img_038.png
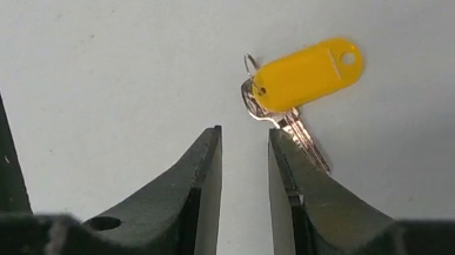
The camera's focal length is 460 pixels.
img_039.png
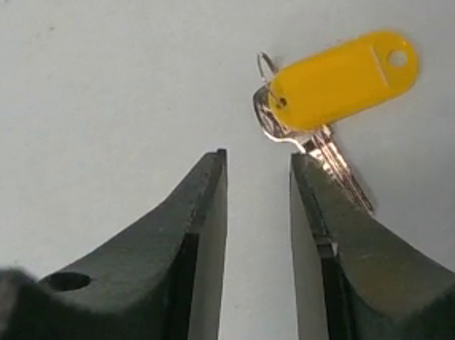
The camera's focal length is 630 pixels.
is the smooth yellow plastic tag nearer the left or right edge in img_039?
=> right
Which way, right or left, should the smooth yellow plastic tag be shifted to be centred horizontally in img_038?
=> left
